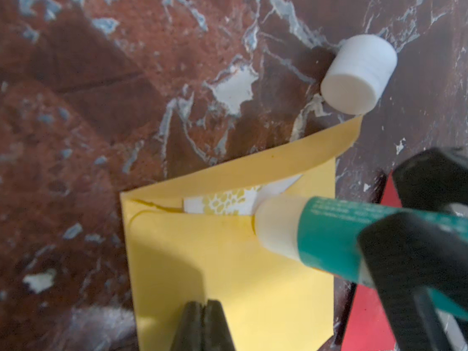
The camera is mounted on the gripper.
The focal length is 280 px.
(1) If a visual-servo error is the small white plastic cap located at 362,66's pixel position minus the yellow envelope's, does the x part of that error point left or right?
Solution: Right
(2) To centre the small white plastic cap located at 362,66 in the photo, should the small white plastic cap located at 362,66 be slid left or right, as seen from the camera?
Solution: Left
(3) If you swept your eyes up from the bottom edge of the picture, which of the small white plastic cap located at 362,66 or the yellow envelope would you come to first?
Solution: The yellow envelope
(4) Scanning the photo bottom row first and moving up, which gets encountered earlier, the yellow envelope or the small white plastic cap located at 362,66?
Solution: The yellow envelope
